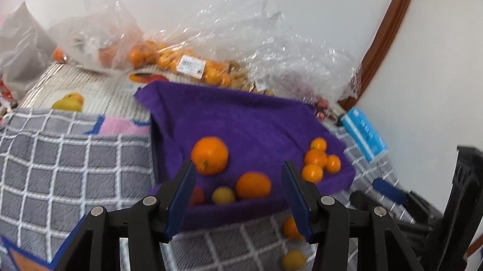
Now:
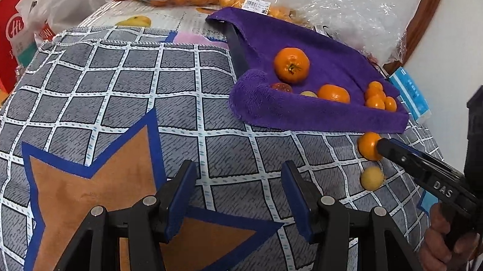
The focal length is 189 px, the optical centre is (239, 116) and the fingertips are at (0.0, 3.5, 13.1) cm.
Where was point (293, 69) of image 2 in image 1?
[207, 166]
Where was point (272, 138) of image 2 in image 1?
[185, 240]
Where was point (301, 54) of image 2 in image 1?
[218, 146]
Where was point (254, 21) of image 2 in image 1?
[180, 95]
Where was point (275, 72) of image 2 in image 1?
[193, 165]
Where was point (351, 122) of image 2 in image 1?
[274, 208]
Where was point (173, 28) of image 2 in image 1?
[101, 110]
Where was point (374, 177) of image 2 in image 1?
[299, 257]
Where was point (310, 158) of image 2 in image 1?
[222, 254]
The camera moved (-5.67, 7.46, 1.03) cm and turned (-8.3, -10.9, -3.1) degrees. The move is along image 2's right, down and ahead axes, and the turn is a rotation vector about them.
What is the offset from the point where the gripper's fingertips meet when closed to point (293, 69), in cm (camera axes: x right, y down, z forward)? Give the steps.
Same point in image 1: (207, 166)
Lens distortion: small
With the camera's turn undone = (207, 166) rotated by (8.3, 10.9, 3.1) degrees = (242, 136)
Shift in y = 136 - 69 = 67 px
Pixels from centre = 136 - 116 = 20 px
Depth = (focal length * move down - pixels from centre * move ahead) / shift = (189 * 7.46 - 20 * 1.03) / 67 = (1409.94 - 20.6) / 67 = 1389.34 / 67 = 20.7 cm
Right of the camera: about 6.3 cm
Down from the camera: about -5.4 cm
From the fingertips = (right, down, depth) - fingertips = (6.3, -5.4, 20.7) - (0.0, 3.5, 13.1) = (6.3, -8.9, 7.6) cm
Between the fingers? no
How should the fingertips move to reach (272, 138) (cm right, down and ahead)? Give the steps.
Same point in image 1: (185, 240)
Lens distortion: too large to triangulate
Estimated depth: about 16.0 cm
Right of the camera = (x - centre x) * depth / focal length = (272 - 239) * 16.0 / 189 = 2.8 cm
Down from the camera = (y - centre y) * depth / focal length = (138 - 116) * 16.0 / 189 = 1.9 cm
From the fingertips = (right, down, depth) - fingertips = (2.8, 1.9, 16.0) - (0.0, 3.5, 13.1) = (2.8, -1.6, 2.9) cm
Between the fingers? no
